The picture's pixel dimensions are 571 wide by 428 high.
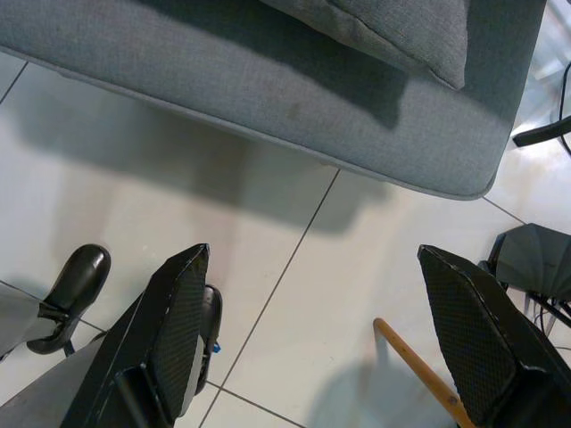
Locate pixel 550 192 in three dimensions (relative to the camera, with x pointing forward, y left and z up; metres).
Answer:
(0.780, -0.579, 0.036)

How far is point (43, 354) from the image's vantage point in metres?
0.583

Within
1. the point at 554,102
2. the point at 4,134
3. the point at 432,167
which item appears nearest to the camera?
the point at 432,167

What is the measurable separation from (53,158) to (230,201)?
0.997 ft

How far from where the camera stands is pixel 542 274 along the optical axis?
0.766 m

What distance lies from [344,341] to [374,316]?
0.077 meters

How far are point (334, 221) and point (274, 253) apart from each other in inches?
5.14

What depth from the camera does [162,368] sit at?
73 mm

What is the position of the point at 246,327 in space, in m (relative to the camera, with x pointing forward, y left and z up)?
(0.663, 0.072, -0.220)

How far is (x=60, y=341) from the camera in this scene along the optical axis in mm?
575

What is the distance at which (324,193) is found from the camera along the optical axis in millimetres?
675

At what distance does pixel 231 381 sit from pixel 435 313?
0.643 metres

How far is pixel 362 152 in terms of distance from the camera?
329 mm

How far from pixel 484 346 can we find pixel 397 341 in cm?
62.7

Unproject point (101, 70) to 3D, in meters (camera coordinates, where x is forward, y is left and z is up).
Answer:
(0.297, 0.153, 0.114)

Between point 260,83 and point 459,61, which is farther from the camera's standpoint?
point 260,83

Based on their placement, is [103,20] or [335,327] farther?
[335,327]

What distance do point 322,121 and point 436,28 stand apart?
11.7 centimetres

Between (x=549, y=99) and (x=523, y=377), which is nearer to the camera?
(x=523, y=377)

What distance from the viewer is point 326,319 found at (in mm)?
693

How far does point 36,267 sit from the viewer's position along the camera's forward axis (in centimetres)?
60.0

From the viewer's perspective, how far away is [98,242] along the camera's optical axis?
2.018 feet

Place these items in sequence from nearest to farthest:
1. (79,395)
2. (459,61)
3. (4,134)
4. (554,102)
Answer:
(79,395)
(459,61)
(4,134)
(554,102)
